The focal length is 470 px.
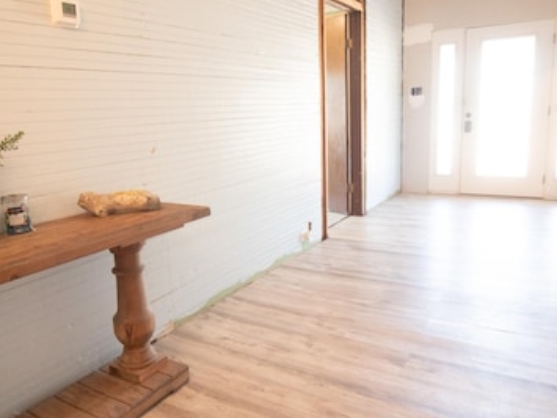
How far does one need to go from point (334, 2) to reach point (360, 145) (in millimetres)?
1554

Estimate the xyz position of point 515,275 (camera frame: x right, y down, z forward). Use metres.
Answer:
(1.71, 0.48, 3.56)

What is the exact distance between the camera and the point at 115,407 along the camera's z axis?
6.47 feet

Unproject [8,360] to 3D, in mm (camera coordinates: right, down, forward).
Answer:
(-1124, 628, 1910)

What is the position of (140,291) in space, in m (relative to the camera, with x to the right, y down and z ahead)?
(-0.63, 0.37, 2.12)

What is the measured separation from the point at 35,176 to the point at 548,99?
19.7ft

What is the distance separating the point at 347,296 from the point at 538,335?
3.67 ft

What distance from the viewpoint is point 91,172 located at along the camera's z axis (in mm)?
2203

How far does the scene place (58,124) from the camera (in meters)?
2.03

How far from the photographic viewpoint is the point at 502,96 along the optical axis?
6172 millimetres

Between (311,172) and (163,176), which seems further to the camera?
(311,172)

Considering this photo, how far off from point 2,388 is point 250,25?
263cm

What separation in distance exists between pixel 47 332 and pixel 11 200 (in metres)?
0.66

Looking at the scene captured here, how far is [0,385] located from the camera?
189 cm

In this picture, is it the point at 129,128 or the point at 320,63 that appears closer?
the point at 129,128

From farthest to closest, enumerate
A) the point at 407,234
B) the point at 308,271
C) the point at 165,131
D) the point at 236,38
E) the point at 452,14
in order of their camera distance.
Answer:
1. the point at 452,14
2. the point at 407,234
3. the point at 308,271
4. the point at 236,38
5. the point at 165,131

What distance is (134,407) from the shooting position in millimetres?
1983

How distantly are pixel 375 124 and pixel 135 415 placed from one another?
4.61 meters

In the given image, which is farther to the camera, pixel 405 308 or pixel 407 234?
pixel 407 234

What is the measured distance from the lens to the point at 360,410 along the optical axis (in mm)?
2047

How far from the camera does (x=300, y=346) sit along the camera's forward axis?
2.60 metres

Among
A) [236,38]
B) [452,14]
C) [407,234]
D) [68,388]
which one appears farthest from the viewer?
[452,14]

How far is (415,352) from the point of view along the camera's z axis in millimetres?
2505
